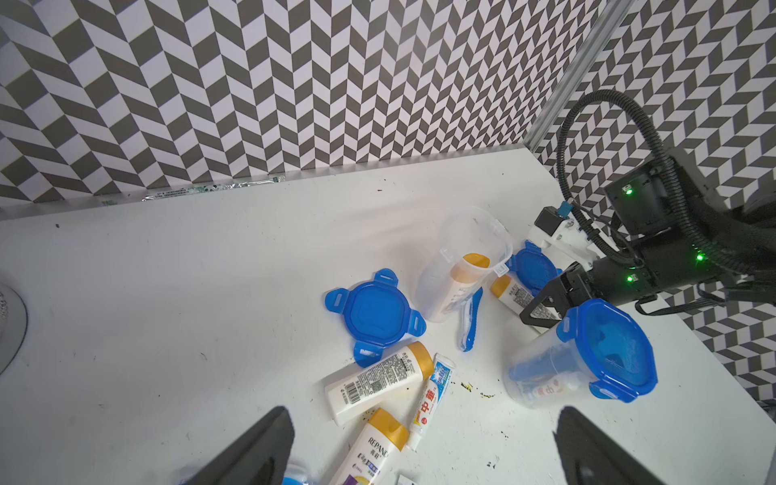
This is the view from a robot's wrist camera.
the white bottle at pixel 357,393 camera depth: 27.8 centimetres
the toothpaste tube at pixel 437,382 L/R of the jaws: right
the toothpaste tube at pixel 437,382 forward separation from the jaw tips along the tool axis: 16.6 centimetres
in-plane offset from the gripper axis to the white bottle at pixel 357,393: left: 5.6 centimetres / down: 15.2 centimetres
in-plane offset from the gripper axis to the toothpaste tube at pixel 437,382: right: 3.1 centimetres / down: 18.2 centimetres
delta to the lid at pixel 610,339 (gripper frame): right: 19.0 centimetres / down: 9.3 centimetres / forward: 13.9 centimetres
